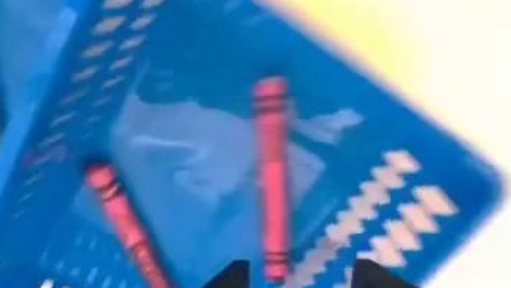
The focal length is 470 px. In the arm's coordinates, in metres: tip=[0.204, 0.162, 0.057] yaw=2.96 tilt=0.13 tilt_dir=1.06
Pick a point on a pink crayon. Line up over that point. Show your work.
Pink crayon: at (269, 92)
Spot straight below the gripper: (299, 162)
Offset right in the picture ≈ -0.011 m
Offset up in the picture ≈ 0.026 m
Picture right, in the arm's axes = (cos(yaw), sin(yaw)) = (cos(2.96), sin(2.96)) = (-0.984, 0.181)
Picture up, in the arm's axes = (-sin(yaw), cos(yaw)) = (-0.181, -0.984)
Move = offset right × picture right + offset up × picture up = -0.011 × (-0.984, 0.181) + 0.026 × (-0.181, -0.984) = (0.006, -0.028) m
New position = tip + move = (0.204, 0.162) + (0.006, -0.028) = (0.210, 0.134) m
Length of the move = √(0.006² + (-0.028)²) = 0.029 m
Lined up already (within 0.02 m)? 0.029 ≥ 0.02, so no
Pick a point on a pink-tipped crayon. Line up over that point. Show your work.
Pink-tipped crayon: at (103, 184)
Spot straight below the gripper: (299, 162)
Offset right in the picture ≈ -0.071 m
Offset up in the picture ≈ -0.007 m
Picture right, in the arm's axes = (cos(yaw), sin(yaw)) = (cos(2.96), sin(2.96)) = (-0.984, 0.181)
Picture up, in the arm's axes = (-sin(yaw), cos(yaw)) = (-0.181, -0.984)
Move = offset right × picture right + offset up × picture up = -0.071 × (-0.984, 0.181) + (-0.007) × (-0.181, -0.984) = (0.071, -0.006) m
New position = tip + move = (0.204, 0.162) + (0.071, -0.006) = (0.275, 0.156) m
Length of the move = √(0.071² + (-0.006)²) = 0.071 m
Lined up already (within 0.02 m)? 0.071 ≥ 0.02, so no
